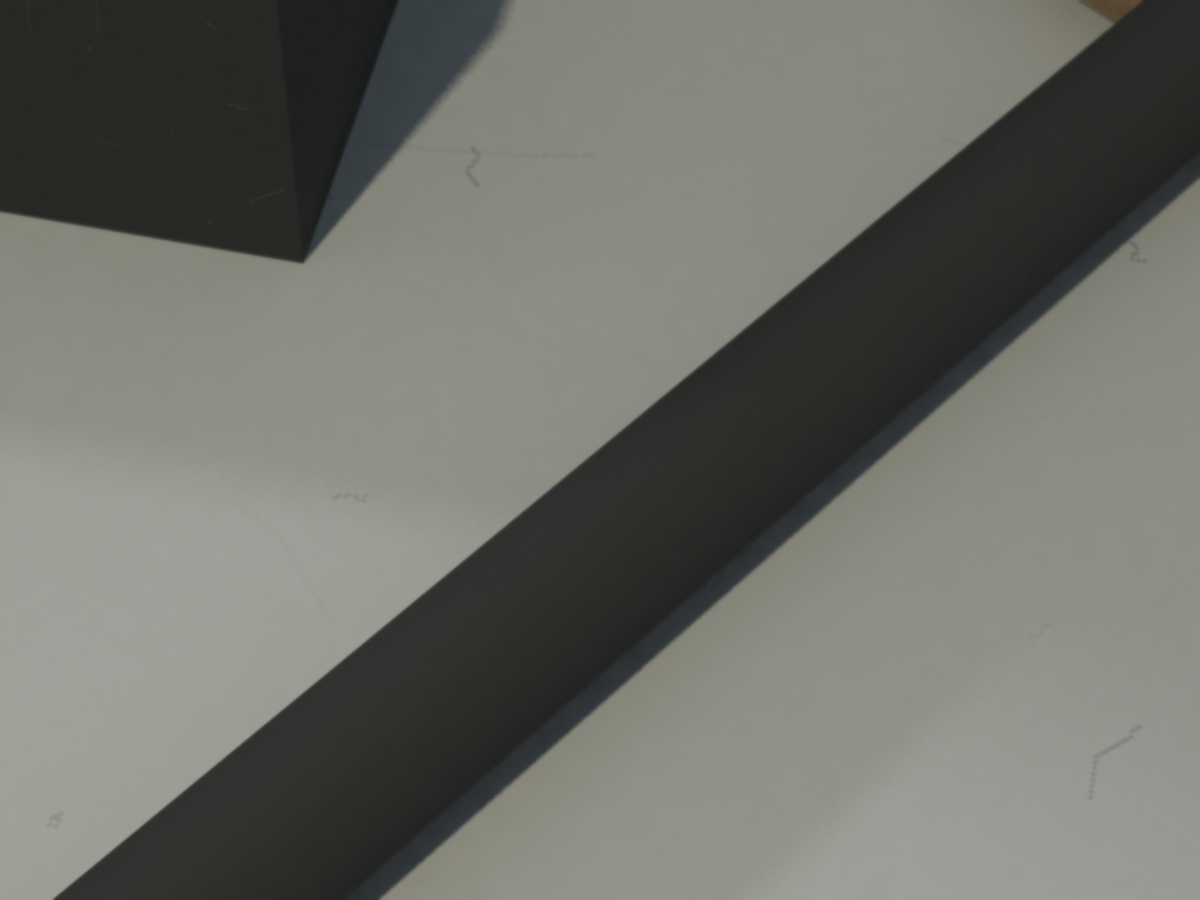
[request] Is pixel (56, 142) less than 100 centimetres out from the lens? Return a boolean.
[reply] true
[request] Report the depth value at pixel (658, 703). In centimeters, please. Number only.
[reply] 43
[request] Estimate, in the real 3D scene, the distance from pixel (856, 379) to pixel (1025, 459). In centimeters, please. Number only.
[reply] 4
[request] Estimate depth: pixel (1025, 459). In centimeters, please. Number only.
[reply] 46
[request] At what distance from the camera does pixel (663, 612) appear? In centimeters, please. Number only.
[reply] 43
